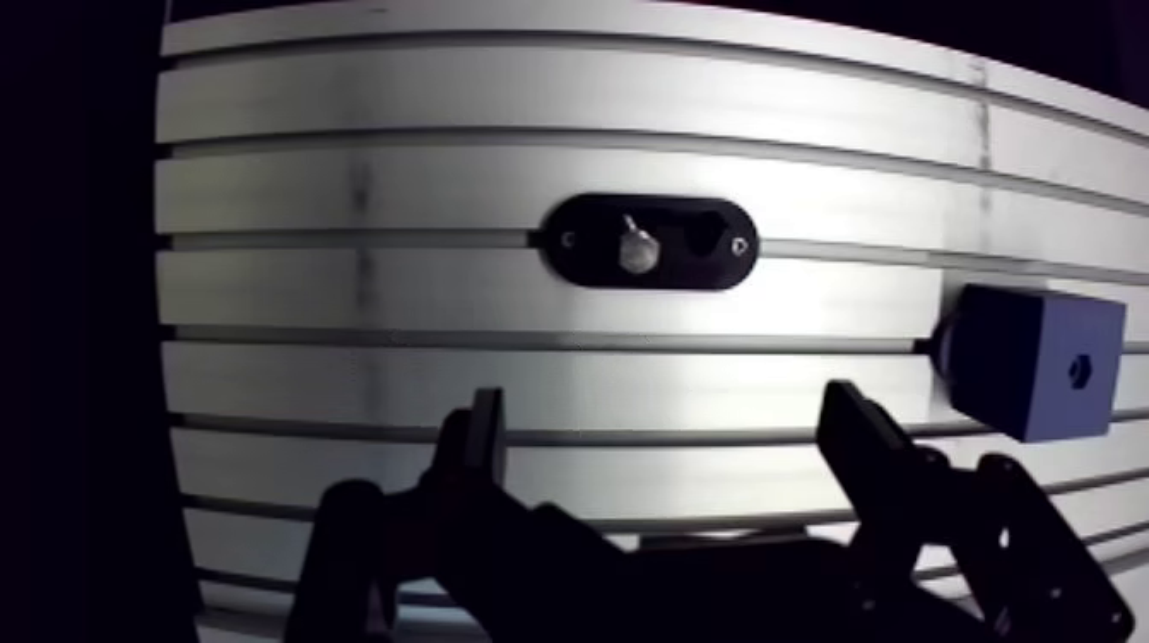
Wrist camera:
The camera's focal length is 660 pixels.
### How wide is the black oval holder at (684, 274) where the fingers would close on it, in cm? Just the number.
4.5

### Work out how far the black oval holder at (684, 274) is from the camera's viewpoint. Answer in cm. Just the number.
30.7

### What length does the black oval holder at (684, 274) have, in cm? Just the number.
11.4

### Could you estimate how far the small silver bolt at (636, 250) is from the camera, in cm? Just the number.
26.4

